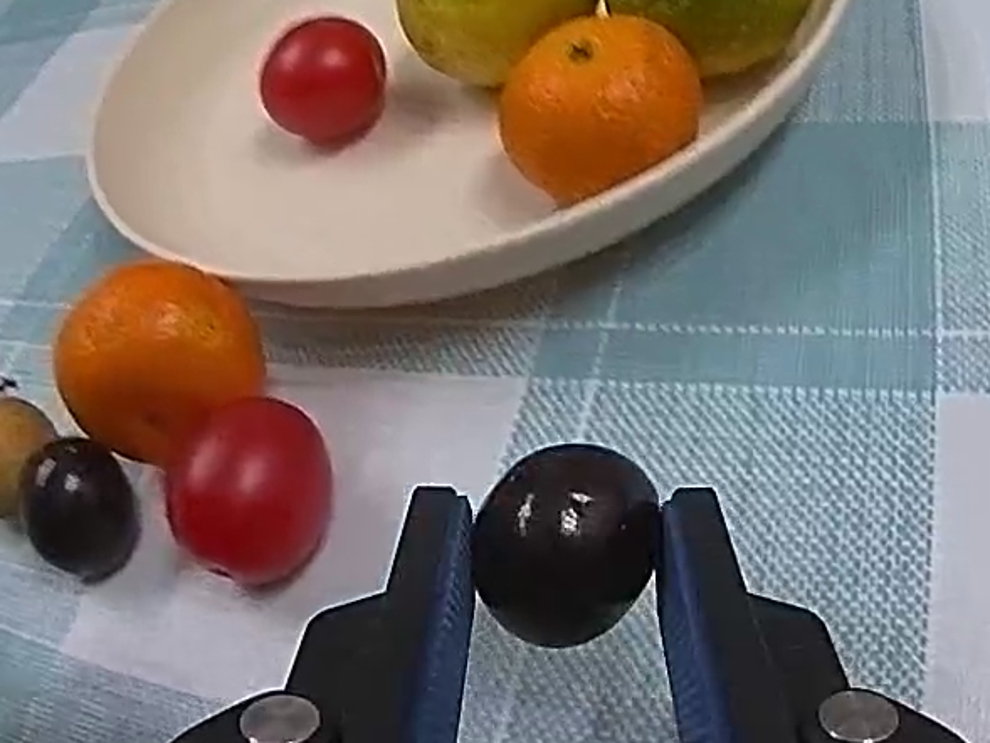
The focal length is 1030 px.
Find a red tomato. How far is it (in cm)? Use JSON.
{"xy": [252, 490], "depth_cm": 16.5}
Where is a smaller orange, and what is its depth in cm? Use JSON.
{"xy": [600, 108], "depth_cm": 20.3}
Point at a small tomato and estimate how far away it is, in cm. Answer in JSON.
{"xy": [323, 78], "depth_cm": 24.8}
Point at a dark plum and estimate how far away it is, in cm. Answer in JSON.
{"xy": [79, 506], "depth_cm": 17.8}
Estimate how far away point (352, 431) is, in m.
0.202
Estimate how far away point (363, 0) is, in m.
0.313
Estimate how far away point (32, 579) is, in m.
0.191
